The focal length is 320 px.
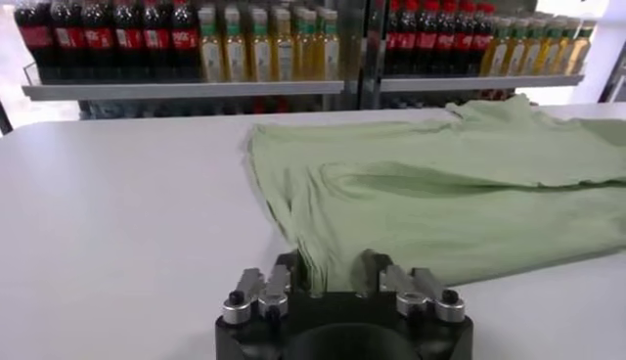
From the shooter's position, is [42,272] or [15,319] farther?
[42,272]

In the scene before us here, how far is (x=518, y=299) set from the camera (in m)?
0.218

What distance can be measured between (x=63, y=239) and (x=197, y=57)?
0.805m

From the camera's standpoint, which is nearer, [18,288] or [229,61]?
[18,288]

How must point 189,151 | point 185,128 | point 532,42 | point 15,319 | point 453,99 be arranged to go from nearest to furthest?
point 15,319, point 189,151, point 185,128, point 532,42, point 453,99

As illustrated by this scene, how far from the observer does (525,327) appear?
199mm

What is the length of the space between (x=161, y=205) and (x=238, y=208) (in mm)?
69

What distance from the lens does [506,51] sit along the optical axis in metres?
1.139

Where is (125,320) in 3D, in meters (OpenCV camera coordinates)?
(-0.113, 0.081, 0.192)

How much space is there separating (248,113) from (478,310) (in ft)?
3.480

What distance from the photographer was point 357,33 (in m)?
0.927

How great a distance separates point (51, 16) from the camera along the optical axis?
2.621 ft

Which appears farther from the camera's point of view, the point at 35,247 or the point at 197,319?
the point at 35,247

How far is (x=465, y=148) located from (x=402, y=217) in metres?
0.190

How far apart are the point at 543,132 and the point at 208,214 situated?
48.6 cm

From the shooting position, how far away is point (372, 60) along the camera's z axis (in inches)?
36.73

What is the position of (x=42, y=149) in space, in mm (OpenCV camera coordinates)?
(-319, -42, 376)

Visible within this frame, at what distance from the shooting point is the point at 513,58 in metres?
1.151

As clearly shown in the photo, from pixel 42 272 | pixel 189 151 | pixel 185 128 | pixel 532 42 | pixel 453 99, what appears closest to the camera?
pixel 42 272

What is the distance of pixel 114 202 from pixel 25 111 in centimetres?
160.8

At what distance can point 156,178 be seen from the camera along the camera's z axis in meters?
0.330

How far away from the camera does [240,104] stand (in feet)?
3.828

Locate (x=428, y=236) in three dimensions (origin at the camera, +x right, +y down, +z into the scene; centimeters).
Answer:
(9.7, 4.3, 27.1)
